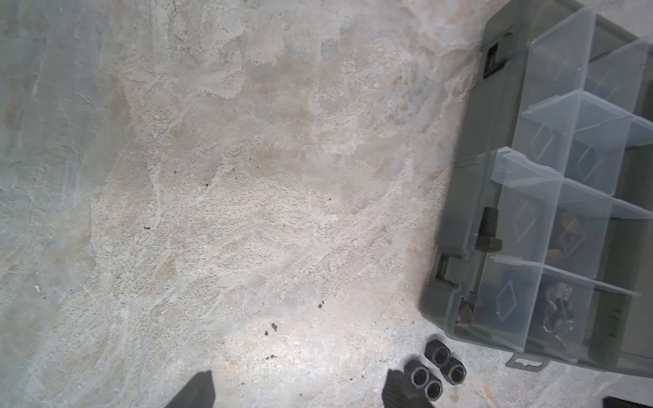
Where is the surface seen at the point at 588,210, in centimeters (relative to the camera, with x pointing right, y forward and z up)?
(25.9, 29.8, -0.8)

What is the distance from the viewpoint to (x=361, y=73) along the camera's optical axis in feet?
0.888

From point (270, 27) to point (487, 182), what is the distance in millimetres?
228

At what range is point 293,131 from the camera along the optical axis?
0.248m

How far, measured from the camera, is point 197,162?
22.2 centimetres

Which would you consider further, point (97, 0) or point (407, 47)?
point (407, 47)

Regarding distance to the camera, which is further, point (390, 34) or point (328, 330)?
point (390, 34)

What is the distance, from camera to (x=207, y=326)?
0.710 ft

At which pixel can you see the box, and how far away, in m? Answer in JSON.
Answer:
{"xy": [470, 172], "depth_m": 0.271}

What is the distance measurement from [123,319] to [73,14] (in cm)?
22.5

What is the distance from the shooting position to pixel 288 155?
0.245 meters

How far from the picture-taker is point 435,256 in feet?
0.922

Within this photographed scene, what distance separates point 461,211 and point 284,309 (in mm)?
184

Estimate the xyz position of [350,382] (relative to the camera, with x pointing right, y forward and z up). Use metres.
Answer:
(0.023, 0.252, -0.162)

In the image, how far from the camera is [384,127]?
10.84 inches

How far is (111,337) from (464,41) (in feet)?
1.369

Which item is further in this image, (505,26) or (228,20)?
(505,26)

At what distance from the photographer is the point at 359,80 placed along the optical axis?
10.61 inches
